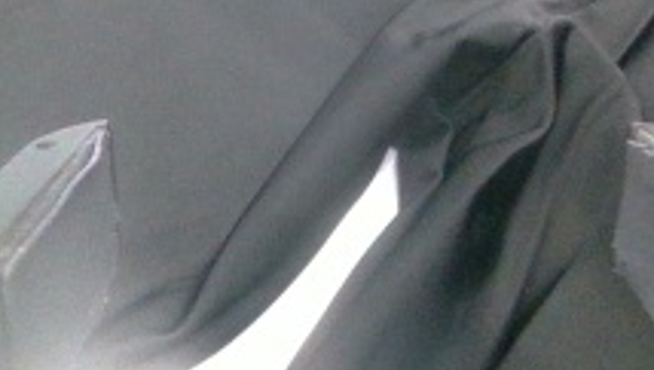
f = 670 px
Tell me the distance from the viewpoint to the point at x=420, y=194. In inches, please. Roughly 6.4 inches from the viewpoint.
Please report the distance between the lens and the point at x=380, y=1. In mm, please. Roughly 200 millimetres from the viewpoint.
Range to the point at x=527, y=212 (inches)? It's 6.1 inches away.
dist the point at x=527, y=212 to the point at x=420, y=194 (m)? About 0.025 metres.
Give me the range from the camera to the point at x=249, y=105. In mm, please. Somewhere near 182 millimetres.
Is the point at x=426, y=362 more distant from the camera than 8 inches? No
